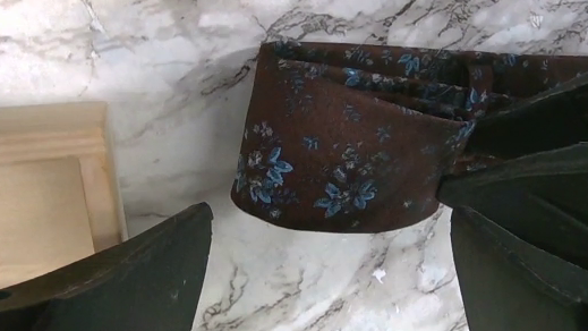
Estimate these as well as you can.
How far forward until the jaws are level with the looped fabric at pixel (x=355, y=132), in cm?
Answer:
2.1 cm
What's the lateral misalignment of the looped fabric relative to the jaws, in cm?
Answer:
0.8 cm to the right
